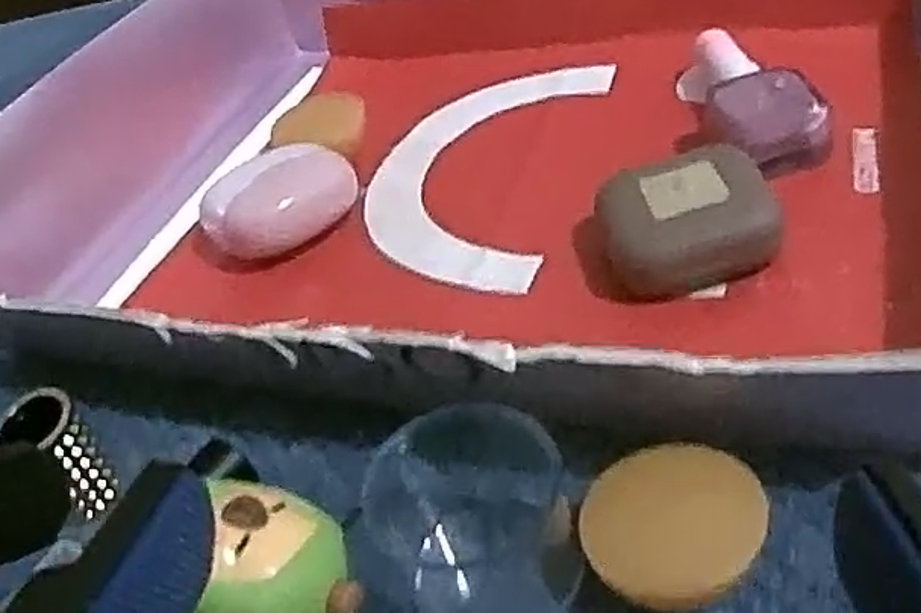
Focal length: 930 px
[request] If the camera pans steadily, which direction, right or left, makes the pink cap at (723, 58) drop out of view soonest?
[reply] left
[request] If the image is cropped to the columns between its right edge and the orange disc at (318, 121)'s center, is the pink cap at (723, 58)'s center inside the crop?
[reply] yes
